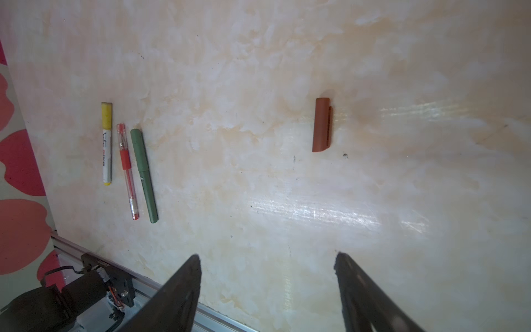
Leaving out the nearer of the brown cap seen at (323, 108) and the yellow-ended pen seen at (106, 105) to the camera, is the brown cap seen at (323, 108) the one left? no
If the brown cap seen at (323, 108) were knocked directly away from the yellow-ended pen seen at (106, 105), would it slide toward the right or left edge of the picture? right
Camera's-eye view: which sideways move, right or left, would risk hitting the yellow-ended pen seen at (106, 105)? left
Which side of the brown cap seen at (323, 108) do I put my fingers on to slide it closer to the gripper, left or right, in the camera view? right
